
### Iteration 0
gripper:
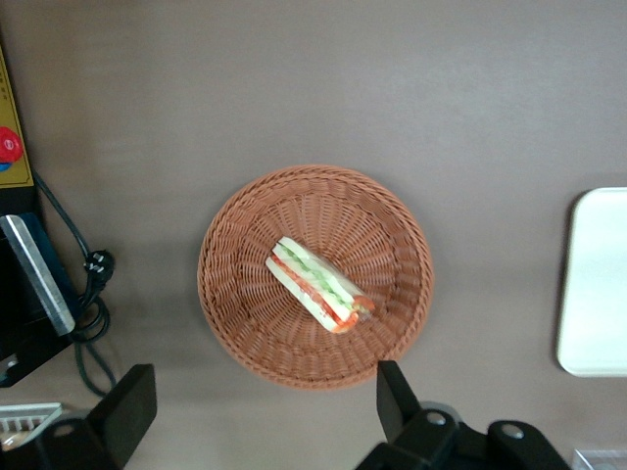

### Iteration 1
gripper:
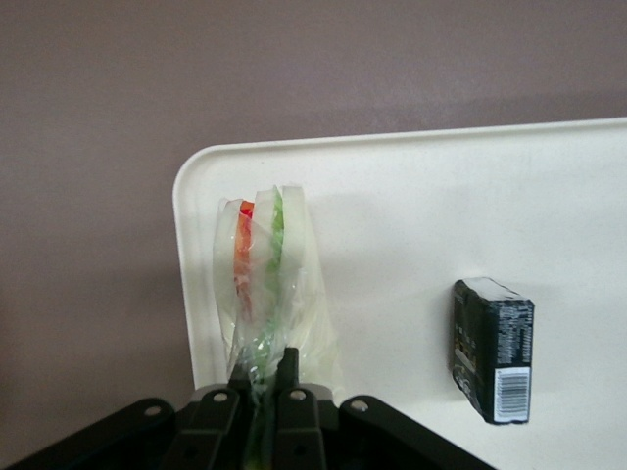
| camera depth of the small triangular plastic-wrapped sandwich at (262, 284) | 17.6 centimeters |
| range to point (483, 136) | 24.9 centimeters |
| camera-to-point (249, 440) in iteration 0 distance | 59.0 centimeters |
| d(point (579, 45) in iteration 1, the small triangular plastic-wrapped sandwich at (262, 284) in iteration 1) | 24.8 centimeters |
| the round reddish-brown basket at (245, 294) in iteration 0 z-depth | 52.3 centimeters |
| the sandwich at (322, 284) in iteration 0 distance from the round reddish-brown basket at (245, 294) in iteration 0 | 14.2 centimeters |
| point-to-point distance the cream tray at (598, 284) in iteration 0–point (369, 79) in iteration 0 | 41.6 centimeters |
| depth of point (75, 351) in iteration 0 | 55.2 centimeters |
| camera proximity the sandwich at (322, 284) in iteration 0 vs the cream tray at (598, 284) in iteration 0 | the sandwich |
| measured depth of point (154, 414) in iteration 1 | 10.5 centimeters |
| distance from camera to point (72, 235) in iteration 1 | 27.1 centimeters |
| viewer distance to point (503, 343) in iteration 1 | 21.3 centimeters |
